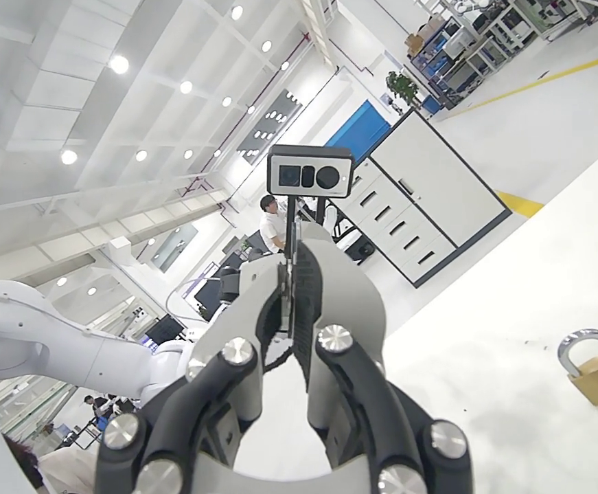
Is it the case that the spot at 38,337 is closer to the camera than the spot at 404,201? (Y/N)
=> Y
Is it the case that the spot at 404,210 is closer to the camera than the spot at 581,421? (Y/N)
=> N
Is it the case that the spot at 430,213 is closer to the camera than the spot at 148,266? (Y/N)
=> Y
